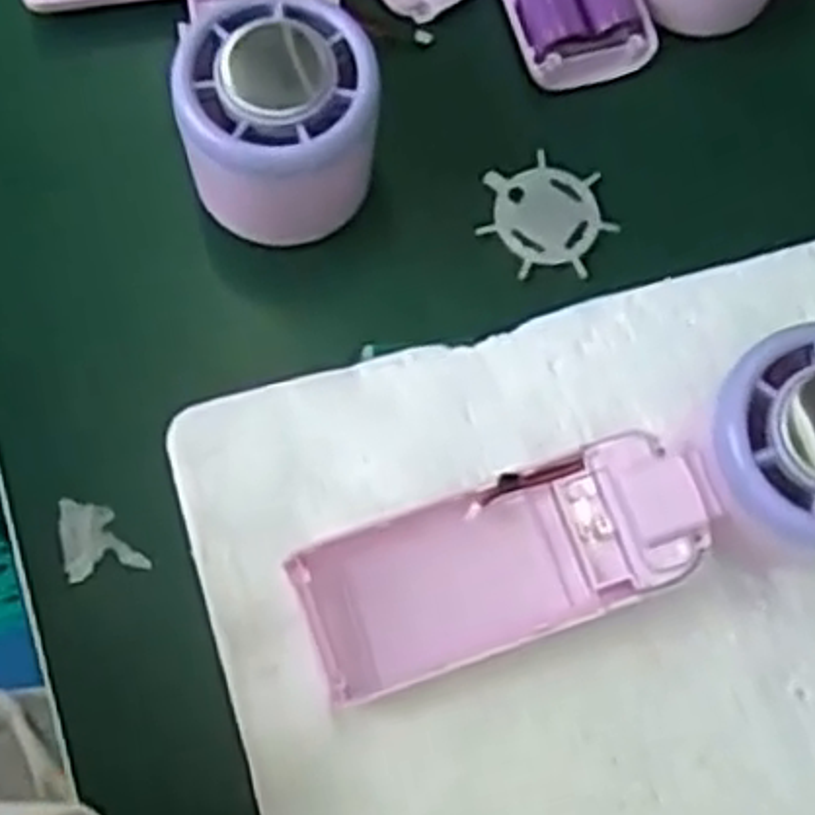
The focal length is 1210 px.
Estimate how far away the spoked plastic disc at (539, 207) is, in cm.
37.3
